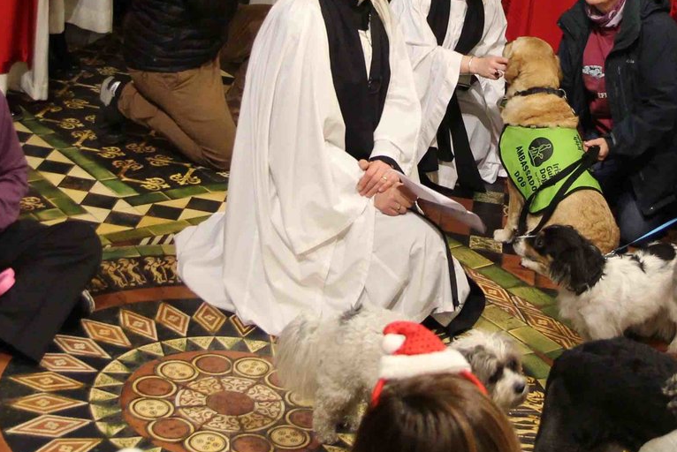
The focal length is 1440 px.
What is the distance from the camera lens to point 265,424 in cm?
425

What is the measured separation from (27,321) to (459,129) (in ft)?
7.77

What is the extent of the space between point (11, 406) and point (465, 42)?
267 cm

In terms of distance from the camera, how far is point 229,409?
4313 millimetres

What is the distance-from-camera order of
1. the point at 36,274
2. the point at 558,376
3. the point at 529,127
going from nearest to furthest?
the point at 558,376
the point at 36,274
the point at 529,127

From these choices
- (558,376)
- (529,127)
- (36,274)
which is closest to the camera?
(558,376)

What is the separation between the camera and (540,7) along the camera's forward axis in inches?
280

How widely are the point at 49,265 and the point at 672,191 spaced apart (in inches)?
100

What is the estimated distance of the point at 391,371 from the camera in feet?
10.1

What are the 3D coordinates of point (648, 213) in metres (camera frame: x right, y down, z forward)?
(1.22, -0.05, 5.73)

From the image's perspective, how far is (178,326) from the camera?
15.6 feet

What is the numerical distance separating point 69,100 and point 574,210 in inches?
99.5

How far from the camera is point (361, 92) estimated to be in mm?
4844

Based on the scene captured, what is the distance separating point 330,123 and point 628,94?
146 centimetres

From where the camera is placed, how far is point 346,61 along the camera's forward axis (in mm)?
4802

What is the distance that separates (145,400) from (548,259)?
133 cm

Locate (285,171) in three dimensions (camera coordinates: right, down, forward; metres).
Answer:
(-0.18, -0.18, 4.76)

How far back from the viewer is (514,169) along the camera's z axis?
17.8 feet

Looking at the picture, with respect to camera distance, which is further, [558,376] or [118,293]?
[118,293]

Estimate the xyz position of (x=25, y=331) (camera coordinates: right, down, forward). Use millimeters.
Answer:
(-952, 319, 4391)

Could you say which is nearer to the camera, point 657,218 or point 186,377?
point 186,377

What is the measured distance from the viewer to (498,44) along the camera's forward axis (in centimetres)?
611

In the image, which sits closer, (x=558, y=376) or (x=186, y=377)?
(x=558, y=376)
